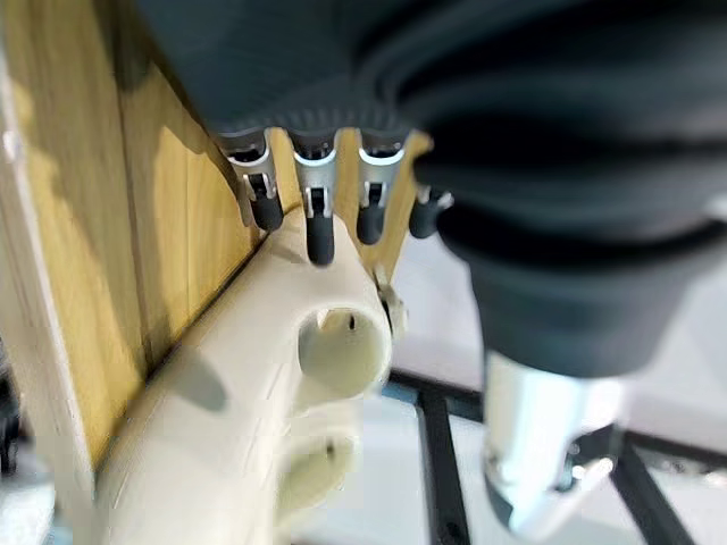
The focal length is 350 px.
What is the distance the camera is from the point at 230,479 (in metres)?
0.131

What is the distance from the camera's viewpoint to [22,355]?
0.297 ft

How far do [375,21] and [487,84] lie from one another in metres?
0.015

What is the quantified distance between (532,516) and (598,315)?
0.153m

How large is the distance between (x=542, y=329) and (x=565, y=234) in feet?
0.087

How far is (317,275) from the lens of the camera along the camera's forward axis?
0.477ft

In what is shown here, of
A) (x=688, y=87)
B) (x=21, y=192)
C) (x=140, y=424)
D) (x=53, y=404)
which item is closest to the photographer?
(x=688, y=87)

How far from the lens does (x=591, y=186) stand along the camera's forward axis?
0.178 feet

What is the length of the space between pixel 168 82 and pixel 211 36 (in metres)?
0.026

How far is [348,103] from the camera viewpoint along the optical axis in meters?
0.062

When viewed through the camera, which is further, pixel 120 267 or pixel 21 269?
pixel 120 267

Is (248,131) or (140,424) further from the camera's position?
(140,424)

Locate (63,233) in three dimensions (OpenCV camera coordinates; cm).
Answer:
(-7.3, -1.5, 8.3)

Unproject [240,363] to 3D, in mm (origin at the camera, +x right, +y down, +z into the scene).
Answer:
(-52, 28, 140)

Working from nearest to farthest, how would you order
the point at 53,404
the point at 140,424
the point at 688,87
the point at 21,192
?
the point at 688,87 < the point at 21,192 < the point at 53,404 < the point at 140,424

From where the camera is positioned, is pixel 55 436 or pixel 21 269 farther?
pixel 55 436

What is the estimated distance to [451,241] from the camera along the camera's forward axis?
2.62 inches

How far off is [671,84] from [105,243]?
4.81 inches

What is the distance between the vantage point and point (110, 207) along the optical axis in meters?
0.084

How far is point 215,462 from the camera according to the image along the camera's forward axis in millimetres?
130

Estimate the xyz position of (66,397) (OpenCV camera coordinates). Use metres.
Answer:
(-0.089, 0.030, 0.103)

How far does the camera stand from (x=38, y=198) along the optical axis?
2.92 inches
